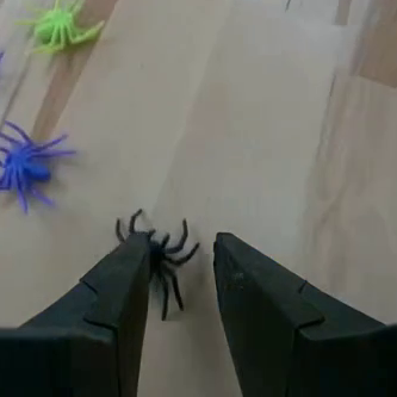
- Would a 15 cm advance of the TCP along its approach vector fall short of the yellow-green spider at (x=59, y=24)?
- nope
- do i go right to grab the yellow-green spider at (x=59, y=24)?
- nope
